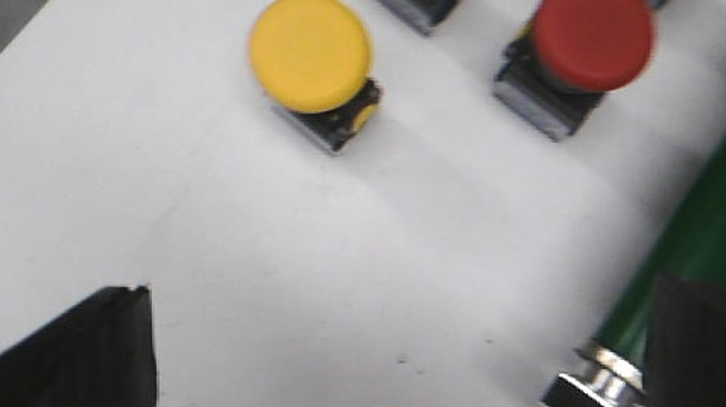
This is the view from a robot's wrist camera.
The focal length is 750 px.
The lateral and vertical move bringing the gripper in line with the red button at x=593, y=34 is 0.062 m to the right and 0.028 m up.
The gripper's remaining advance to be level with the red button at x=593, y=34 is 0.134 m.
